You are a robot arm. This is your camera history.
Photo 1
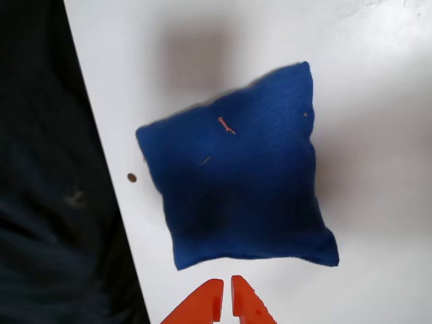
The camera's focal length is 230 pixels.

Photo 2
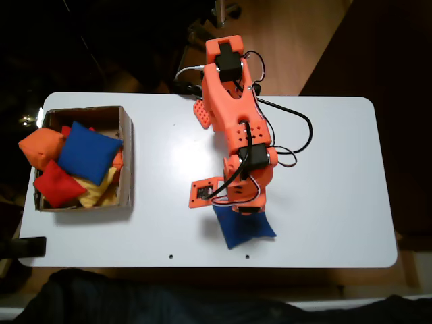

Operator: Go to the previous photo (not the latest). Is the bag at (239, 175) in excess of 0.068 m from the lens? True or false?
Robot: True.
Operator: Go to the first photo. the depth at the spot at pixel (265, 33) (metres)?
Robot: Depth: 0.114 m.
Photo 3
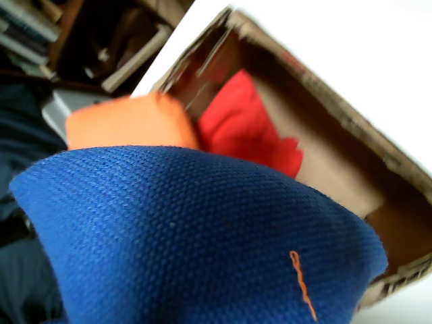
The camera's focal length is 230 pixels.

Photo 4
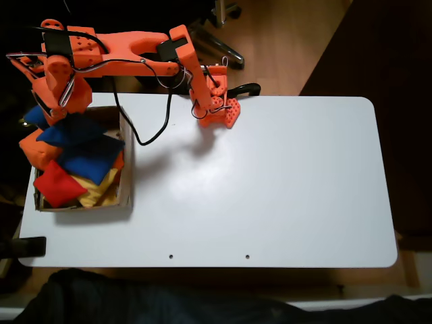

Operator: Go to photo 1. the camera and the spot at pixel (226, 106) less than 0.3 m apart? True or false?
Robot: True.
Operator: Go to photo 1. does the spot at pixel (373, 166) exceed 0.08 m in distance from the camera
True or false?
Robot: True.
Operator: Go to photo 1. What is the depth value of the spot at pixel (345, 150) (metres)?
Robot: Around 0.129 m.
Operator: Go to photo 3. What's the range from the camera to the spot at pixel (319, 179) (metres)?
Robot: The depth is 0.162 m.
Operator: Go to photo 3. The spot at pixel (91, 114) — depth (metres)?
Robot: Roughly 0.119 m from the viewpoint.
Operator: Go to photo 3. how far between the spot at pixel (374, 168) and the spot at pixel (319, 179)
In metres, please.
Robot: Around 0.033 m.
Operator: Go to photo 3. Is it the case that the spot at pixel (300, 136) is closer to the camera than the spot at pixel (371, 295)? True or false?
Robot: False.
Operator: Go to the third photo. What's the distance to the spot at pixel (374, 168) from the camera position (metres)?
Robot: Around 0.149 m.
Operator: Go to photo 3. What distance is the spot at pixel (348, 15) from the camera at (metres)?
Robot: Looks like 0.159 m.
